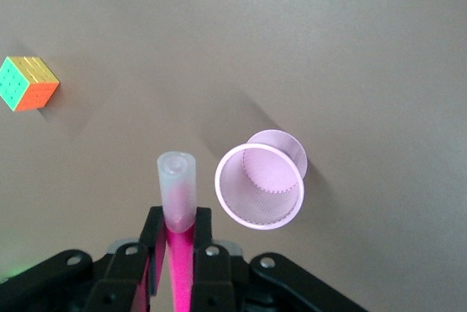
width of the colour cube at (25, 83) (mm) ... 84
